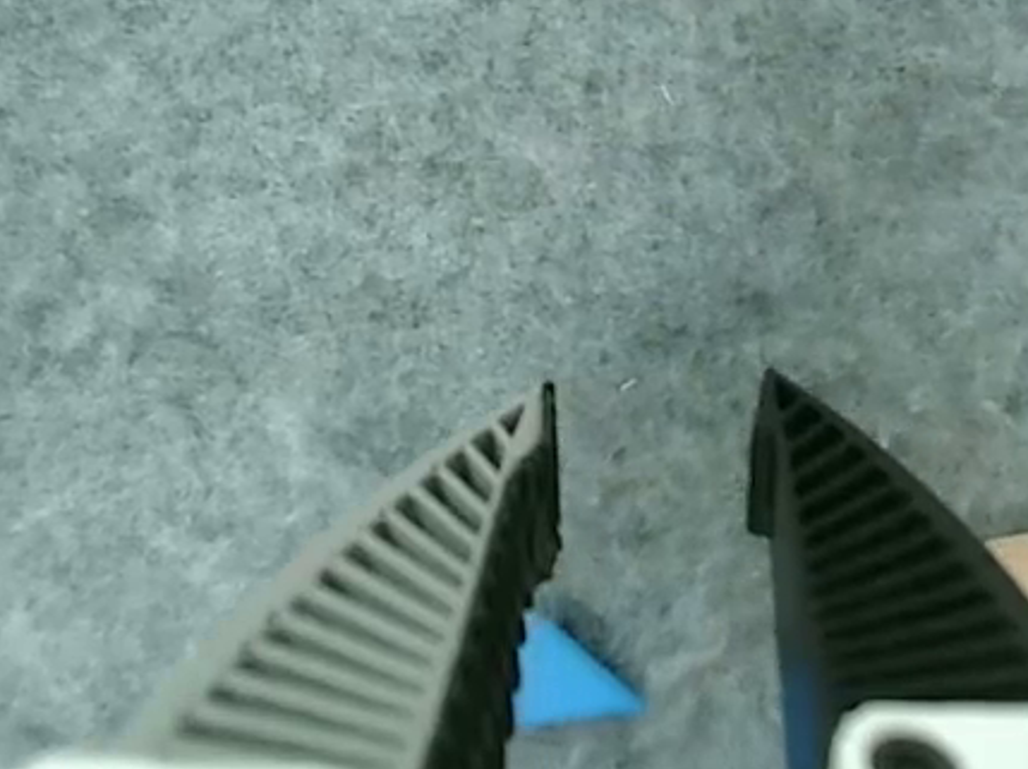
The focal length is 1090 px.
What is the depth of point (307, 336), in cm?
17.8
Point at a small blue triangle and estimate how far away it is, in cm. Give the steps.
Position in the image: (564, 679)
Opposite edges: (569, 631), (580, 721)
Size in the image = √((580 − 569)² + (721 − 631)²) = 91 px
Physical size ≈ 1.3 cm
Depth = focal length × physical size / size in the image = 1090 × 1.3 / 91 = 15.6 cm
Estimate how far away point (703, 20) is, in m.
0.202
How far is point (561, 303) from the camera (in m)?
0.185
